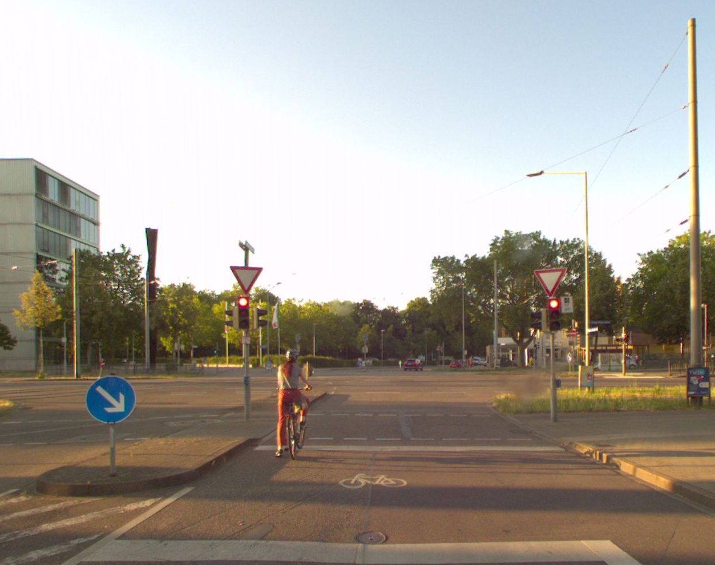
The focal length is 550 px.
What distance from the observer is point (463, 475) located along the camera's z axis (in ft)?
23.8

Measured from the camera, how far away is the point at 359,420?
14.0 meters

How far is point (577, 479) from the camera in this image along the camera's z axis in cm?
691

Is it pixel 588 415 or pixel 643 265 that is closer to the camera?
pixel 588 415

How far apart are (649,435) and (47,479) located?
9.91 metres

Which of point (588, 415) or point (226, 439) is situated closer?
point (226, 439)

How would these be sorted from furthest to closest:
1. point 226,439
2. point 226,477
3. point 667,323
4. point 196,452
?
point 667,323, point 226,439, point 196,452, point 226,477

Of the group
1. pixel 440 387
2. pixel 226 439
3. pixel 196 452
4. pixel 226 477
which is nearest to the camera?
pixel 226 477

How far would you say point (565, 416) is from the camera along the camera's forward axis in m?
14.3

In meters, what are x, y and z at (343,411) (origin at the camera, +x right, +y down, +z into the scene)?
(-0.39, 3.85, 16.41)

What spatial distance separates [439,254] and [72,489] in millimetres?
64135

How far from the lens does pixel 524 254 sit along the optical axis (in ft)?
208

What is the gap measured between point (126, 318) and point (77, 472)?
2857 inches

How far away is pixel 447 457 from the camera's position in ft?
28.1

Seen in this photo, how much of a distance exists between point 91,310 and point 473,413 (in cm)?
5671

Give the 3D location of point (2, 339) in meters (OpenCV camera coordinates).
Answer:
(-40.08, 6.66, 65.17)

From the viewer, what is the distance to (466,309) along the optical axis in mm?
65434

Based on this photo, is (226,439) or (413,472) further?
(226,439)

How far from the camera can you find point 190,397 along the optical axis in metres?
22.9

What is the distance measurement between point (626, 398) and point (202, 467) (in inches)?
604

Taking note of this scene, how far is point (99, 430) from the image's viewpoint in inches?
530

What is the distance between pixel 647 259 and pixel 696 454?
71313 mm

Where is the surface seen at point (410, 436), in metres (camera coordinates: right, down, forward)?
(1.14, 3.21, 11.26)
